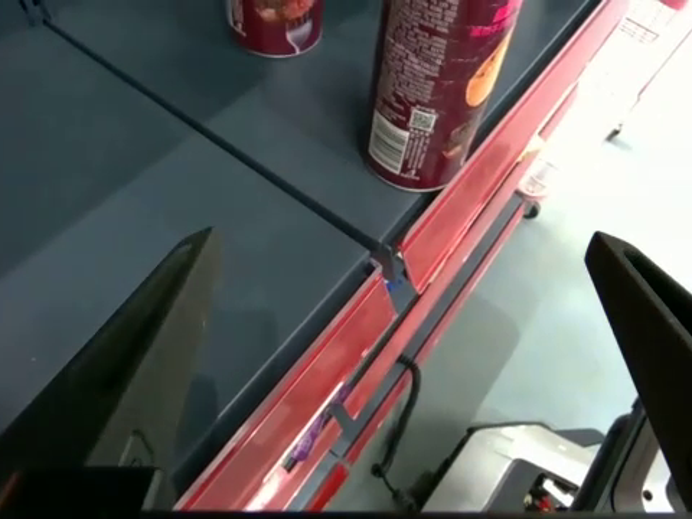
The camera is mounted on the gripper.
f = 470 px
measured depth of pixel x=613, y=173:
63.5 inches
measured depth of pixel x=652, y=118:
69.1 inches
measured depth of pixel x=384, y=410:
40.8 inches
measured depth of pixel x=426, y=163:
10.5 inches
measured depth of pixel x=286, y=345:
9.2 inches
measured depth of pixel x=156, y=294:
3.8 inches
